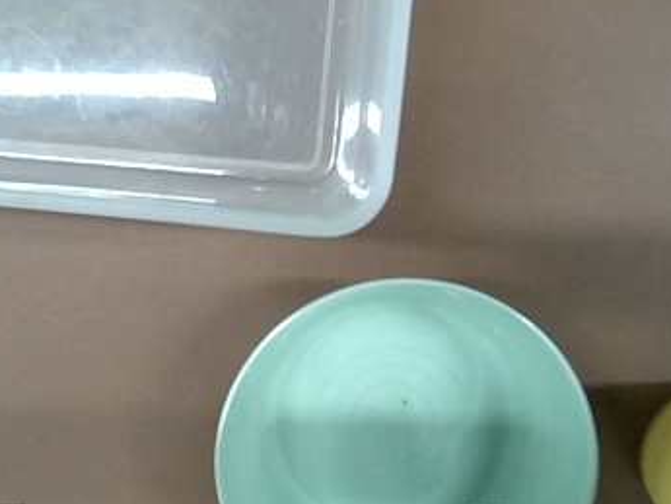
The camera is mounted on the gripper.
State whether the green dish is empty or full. The green dish looks empty, apart from a tiny dark speck.
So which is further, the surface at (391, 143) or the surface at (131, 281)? the surface at (131, 281)
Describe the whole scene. A brown surface is seen from above, with a clear plastic tray or lid at the upper left and a round, pale green dish at the bottom. Part of a yellow object shows at the lower right edge.
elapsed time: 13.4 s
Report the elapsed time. The elapsed time is 13.4 s.
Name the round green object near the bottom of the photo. It is a bowl or shallow dish.
